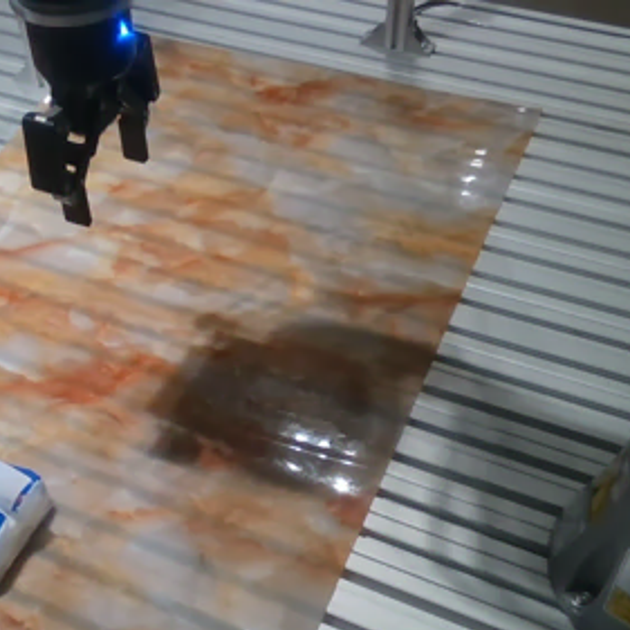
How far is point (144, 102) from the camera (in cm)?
83.2
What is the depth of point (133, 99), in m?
0.797
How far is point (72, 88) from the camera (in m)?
0.732
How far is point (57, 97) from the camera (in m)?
0.740
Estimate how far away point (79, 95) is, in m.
0.740
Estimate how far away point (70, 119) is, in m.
0.745
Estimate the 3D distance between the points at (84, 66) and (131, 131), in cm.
12.8
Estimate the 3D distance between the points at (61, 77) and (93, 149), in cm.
6.0
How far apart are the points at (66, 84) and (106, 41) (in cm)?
4.3
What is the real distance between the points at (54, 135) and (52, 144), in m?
0.007
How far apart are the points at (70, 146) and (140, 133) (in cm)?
9.1
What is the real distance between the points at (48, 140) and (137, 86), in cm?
14.0
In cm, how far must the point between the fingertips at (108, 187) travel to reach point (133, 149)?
4.4
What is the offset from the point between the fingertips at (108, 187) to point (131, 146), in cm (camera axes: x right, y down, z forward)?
1.6, -3.7, 1.8
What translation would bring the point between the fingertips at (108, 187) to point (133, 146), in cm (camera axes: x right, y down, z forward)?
1.8, -3.7, 1.6
